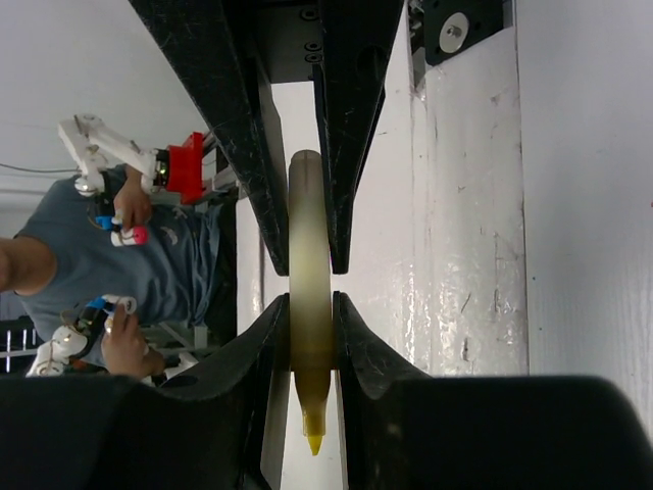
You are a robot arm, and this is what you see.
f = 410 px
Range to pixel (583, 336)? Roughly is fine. 24 cm
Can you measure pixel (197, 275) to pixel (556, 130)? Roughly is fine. 85 cm
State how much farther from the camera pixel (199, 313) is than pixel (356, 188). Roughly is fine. 83 cm
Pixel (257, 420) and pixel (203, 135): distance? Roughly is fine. 89 cm
